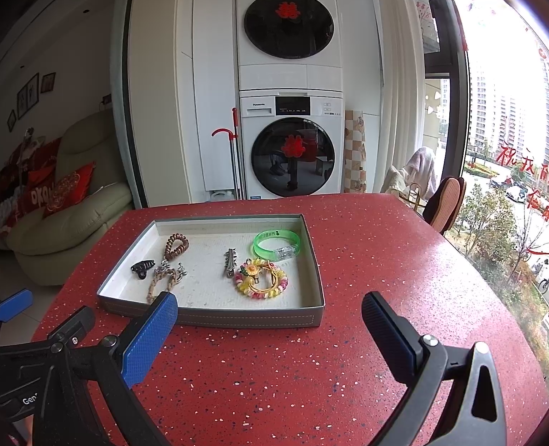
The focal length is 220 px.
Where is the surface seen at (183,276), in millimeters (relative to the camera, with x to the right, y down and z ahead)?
(-133, 77, 296)

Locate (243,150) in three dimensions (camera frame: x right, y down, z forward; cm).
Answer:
(-17.8, -41.7, 120.7)

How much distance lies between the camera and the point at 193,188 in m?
1.100

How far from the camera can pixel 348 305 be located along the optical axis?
24.9cm

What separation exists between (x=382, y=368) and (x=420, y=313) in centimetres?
9.9

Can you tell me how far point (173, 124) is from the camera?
2.815 feet

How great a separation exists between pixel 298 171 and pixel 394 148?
58.7cm

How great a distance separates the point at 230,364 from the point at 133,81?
116.1 cm

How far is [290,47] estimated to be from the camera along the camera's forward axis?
3.016 feet

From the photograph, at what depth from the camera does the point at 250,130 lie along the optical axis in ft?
3.793

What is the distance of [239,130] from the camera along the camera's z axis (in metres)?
1.147

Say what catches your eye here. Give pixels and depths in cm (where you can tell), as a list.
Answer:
- silver clip [230, 261]: 31.1 cm
- yellow flower [262, 279]: 29.1 cm
- brown coil hair tie [176, 246]
- grey tray [246, 318]: 21.3 cm
- braided rope bracelet [165, 279]
- red speckled table [382, 259]: 32.2 cm

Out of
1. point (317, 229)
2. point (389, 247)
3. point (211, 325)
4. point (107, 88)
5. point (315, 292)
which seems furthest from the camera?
point (107, 88)

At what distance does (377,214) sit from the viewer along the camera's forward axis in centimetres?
45.7

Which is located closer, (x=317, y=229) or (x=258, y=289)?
(x=258, y=289)

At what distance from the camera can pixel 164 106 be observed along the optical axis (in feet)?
2.656

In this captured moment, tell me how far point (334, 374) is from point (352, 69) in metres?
1.568

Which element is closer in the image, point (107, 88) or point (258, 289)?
point (258, 289)
